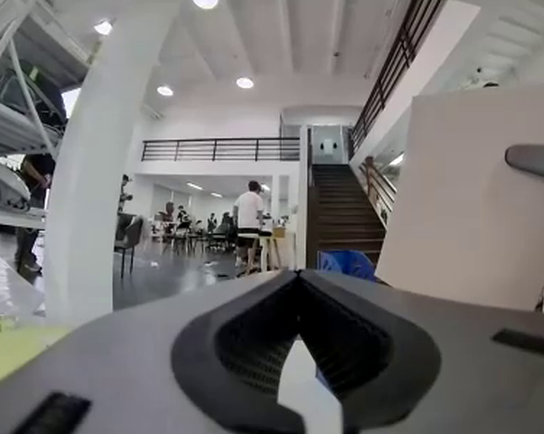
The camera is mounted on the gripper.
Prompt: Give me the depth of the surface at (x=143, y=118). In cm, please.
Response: Approximately 614.2cm.

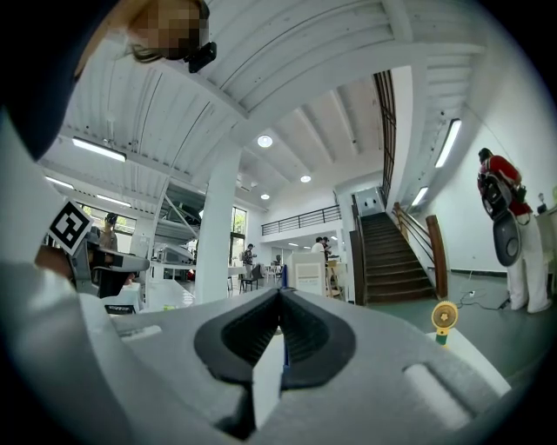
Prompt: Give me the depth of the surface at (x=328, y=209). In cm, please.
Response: Approximately 590.5cm.

